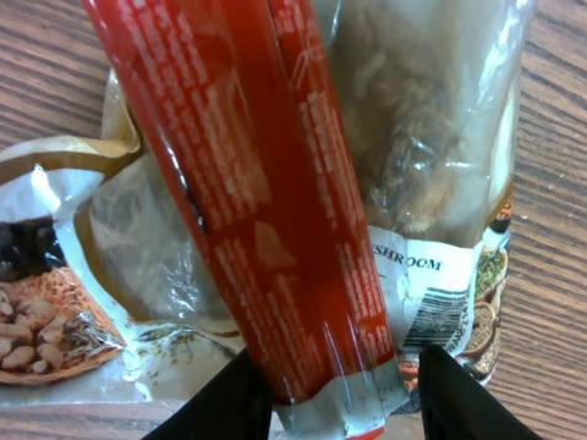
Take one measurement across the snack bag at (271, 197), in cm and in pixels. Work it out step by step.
Real size ≈ 2.8 cm
Opposite edges: (191, 234), (350, 162)
Apparent size = sqrt((350 - 191)^2 + (234 - 162)^2) = 175 px
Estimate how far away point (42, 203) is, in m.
0.081
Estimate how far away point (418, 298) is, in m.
0.085
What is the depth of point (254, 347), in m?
0.072
